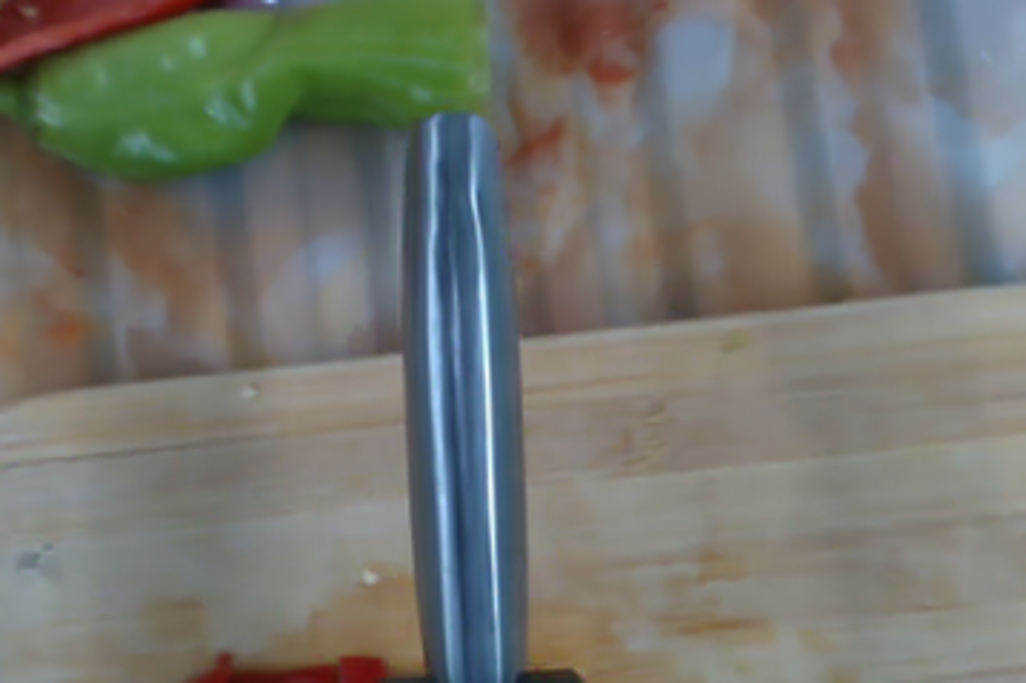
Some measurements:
(1) In the camera image, which way should you not move to go from the handle @ x=481, y=487 toward the green pepper @ x=164, y=104, left or right?
Solution: Right.
(2) If the image is rotated 180 degrees, which side of the green pepper @ x=164, y=104 does the handle @ x=481, y=487 end up on: left or right?
Solution: Left.
(3) Would the wooden cutting board @ x=930, y=518 be on the left or right hand side of a person facing the camera head-on?
Solution: Left.
